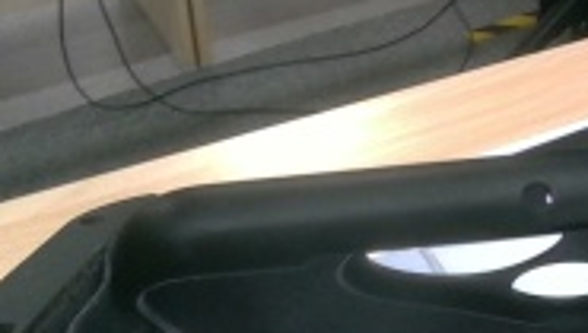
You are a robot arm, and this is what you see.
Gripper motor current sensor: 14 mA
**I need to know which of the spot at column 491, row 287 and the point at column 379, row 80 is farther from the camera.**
The point at column 379, row 80

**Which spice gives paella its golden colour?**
Saffron

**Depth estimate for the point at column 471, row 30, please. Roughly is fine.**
1.9 m

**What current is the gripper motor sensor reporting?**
14 mA

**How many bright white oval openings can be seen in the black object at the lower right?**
Two

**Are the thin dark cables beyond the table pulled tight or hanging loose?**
Hanging loose

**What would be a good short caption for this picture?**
Black plastic object by a wooden tabletop

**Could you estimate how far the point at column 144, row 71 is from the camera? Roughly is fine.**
1.8 m

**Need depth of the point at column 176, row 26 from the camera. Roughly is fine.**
1.7 m

